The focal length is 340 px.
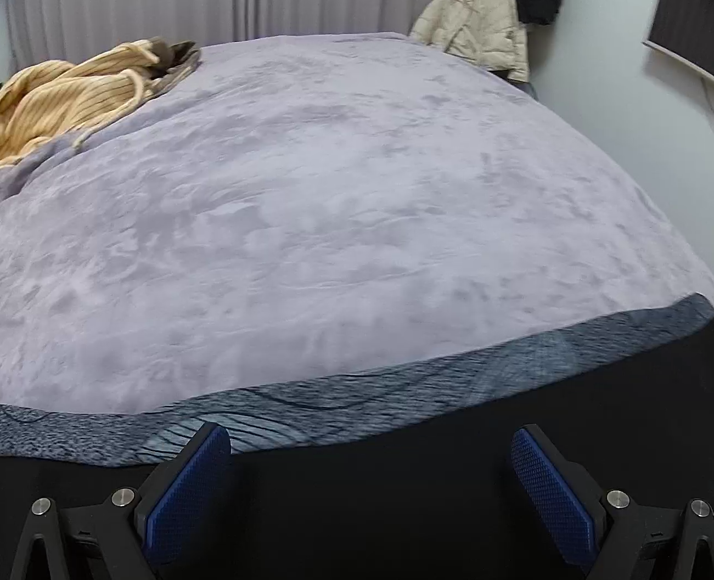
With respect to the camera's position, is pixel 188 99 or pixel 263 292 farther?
pixel 188 99

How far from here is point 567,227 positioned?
0.26 metres

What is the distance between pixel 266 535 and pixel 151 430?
0.07 m

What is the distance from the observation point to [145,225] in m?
0.24

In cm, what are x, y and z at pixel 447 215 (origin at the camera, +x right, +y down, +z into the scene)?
(6.9, -5.9, 25.4)

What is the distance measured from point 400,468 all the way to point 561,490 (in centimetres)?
7.4

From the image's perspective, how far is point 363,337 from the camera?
0.590ft

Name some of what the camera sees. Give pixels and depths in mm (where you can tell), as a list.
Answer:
- cream jacket (476, 25)
- blue-grey patterned band (421, 386)
- lilac plush cover (339, 200): 262 mm
- black pants (366, 502): 116 mm
- yellow striped garment (58, 101)

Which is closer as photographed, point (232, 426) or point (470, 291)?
point (232, 426)

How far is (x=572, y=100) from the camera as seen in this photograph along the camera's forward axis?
1113mm

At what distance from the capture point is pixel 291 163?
30.0 centimetres

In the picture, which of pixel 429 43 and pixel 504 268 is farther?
pixel 429 43

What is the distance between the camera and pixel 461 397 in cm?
14.5

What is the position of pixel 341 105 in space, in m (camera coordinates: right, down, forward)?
(-0.022, -0.241, 0.395)

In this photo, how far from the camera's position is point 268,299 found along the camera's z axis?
196mm

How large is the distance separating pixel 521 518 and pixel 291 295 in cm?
16.9

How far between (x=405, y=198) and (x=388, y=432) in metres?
0.19

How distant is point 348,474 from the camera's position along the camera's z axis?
0.405 ft
